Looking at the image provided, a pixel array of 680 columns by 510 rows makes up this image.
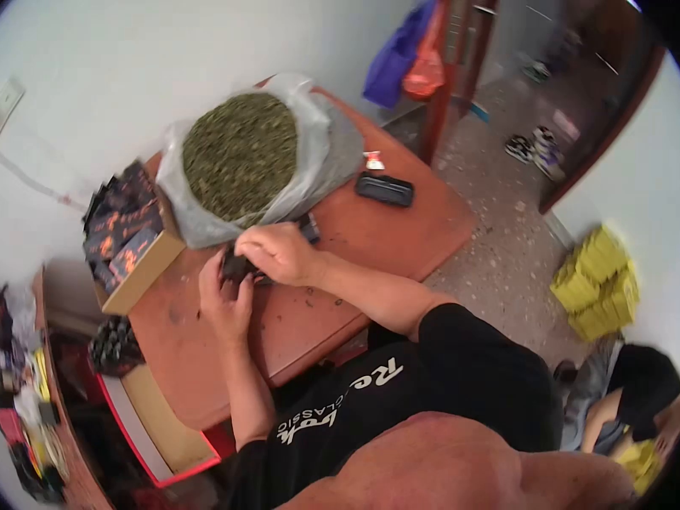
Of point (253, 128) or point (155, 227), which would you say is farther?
point (155, 227)

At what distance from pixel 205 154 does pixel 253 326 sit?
0.326 m

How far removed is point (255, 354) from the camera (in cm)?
43.6

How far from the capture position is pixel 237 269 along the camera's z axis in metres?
0.378

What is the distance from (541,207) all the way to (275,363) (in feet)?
5.821

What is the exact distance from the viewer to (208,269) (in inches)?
14.04

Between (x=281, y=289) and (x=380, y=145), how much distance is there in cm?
37.5

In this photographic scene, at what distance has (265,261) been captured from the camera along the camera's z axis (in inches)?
12.51

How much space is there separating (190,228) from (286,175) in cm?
20.6

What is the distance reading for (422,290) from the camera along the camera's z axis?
402 mm

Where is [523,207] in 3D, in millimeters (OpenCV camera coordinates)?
(1159, -296, 1331)

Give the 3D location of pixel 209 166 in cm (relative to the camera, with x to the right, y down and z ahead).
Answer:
(-23.1, -15.8, 40.6)

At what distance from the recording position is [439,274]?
1.214 m

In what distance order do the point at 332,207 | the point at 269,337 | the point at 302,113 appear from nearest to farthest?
the point at 302,113
the point at 269,337
the point at 332,207

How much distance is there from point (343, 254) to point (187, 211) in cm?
29.4

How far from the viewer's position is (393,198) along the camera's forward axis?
0.487 m

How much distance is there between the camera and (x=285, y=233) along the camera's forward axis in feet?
1.063

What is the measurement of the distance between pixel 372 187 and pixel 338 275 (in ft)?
0.699

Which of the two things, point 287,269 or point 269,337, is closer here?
point 287,269

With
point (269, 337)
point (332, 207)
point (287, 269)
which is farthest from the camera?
point (332, 207)

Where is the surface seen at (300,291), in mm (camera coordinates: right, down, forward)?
(-69, 65, 456)

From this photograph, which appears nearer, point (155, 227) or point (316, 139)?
point (316, 139)

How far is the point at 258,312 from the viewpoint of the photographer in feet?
1.482
